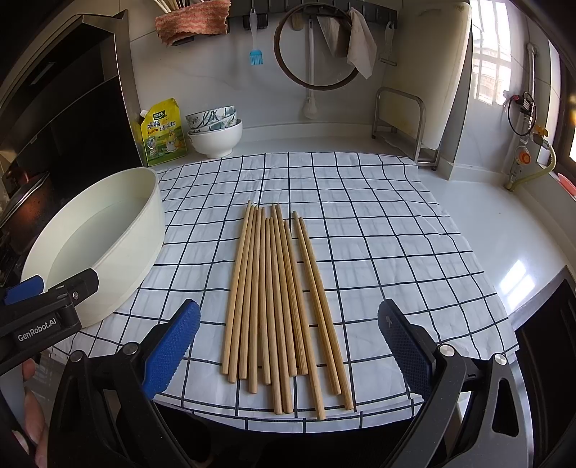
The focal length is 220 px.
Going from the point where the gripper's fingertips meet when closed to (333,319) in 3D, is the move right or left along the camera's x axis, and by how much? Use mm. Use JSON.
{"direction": "right", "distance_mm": 40}

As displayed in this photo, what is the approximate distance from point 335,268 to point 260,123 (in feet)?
1.573

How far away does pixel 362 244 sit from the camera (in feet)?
0.865

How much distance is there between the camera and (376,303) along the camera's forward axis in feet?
0.671

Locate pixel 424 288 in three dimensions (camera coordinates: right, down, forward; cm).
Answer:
(15.2, 4.8, 21.2)

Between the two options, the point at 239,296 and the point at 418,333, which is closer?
the point at 418,333

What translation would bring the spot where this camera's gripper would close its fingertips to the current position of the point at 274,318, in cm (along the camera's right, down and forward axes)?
(-1.5, 3.0, 6.7)

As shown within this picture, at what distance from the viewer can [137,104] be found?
40.4 centimetres

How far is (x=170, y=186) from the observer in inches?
15.51

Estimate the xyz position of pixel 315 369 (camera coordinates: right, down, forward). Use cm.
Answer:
(2.2, 10.2, 16.2)

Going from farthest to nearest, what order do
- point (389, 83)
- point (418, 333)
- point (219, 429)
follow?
point (389, 83) > point (219, 429) > point (418, 333)

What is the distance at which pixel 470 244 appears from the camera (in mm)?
255

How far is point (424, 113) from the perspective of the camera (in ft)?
1.083

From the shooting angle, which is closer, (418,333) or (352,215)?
(418,333)

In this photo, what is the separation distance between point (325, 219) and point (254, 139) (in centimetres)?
38.7

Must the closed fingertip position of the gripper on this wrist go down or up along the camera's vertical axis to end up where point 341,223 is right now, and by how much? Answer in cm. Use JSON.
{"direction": "up", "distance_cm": 6.6}

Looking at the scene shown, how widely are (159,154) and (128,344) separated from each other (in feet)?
1.955

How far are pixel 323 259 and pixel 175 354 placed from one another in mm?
195

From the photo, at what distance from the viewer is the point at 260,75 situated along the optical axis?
17.22 inches

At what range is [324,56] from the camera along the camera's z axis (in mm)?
404

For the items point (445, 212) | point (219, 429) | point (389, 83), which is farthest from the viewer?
point (389, 83)

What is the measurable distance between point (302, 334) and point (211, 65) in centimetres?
61.1

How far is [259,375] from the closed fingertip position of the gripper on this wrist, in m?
0.081

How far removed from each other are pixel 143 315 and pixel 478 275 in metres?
0.416

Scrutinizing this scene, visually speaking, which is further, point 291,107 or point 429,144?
point 291,107

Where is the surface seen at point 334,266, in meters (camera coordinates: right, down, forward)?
(0.050, 0.023, 0.242)

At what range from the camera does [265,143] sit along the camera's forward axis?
0.534m
